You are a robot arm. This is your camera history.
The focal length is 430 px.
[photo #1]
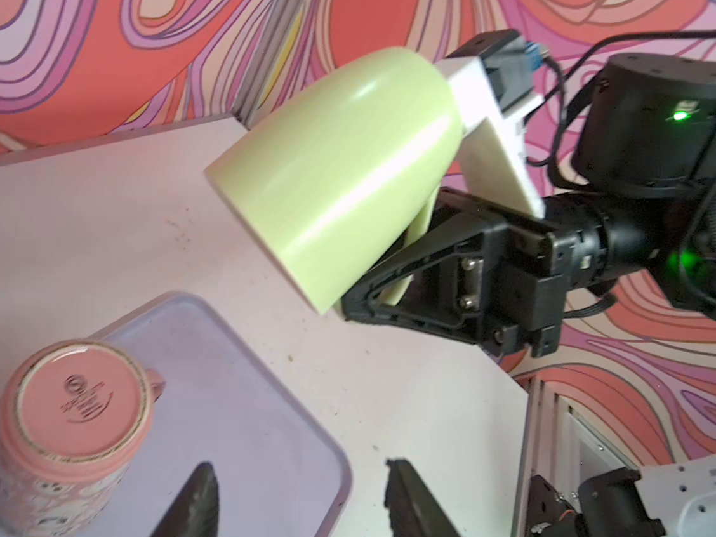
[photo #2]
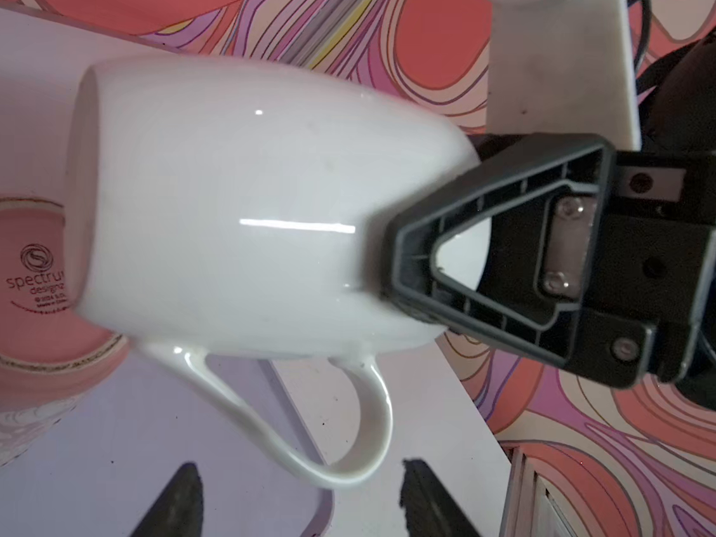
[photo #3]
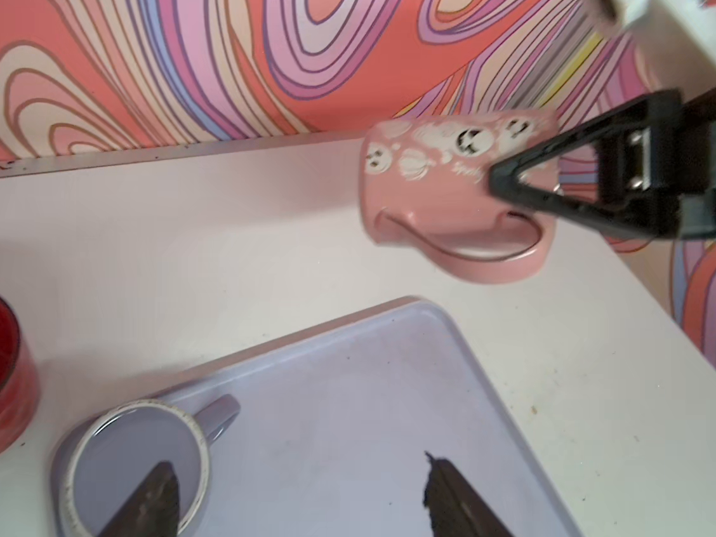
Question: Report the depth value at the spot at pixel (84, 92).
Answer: ~38.4 cm.

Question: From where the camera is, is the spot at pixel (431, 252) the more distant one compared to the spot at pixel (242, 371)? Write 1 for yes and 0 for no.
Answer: 0

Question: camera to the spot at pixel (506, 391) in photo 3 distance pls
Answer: ~47.2 cm.

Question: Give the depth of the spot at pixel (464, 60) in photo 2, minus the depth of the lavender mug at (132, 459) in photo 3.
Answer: 43.3 cm.

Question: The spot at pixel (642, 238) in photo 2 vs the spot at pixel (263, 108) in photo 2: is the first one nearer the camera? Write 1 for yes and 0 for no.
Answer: 0

